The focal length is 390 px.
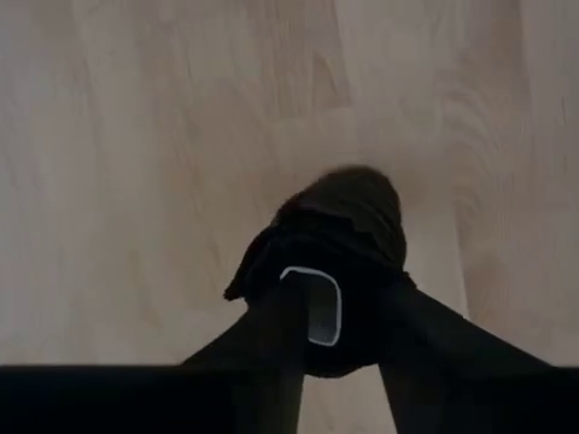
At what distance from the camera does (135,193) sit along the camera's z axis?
216 millimetres

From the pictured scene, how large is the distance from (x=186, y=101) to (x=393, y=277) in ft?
0.50

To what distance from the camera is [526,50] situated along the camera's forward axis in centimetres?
18.8

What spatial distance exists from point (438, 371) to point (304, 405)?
190 mm

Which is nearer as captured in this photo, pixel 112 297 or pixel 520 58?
pixel 520 58

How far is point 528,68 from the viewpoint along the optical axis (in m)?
0.19

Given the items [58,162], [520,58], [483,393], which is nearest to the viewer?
[483,393]

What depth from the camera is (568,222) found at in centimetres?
20.0

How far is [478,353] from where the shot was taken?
0.197ft

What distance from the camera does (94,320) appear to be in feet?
0.76

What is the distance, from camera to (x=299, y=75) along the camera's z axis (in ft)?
0.65

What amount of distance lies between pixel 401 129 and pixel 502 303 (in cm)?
11.1

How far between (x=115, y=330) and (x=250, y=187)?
11.9 cm

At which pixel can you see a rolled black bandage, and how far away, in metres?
(338,229), 0.109 metres

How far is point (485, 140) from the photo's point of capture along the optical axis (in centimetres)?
19.7

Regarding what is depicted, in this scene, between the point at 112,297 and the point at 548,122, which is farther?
the point at 112,297

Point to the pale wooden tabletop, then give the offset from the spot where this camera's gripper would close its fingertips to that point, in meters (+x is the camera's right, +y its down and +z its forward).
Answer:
(95, 181), offset (-0.120, -0.040, 0.108)

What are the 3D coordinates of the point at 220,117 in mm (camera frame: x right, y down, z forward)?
(-36, -52, 206)

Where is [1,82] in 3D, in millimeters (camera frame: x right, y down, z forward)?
(-153, -72, 212)
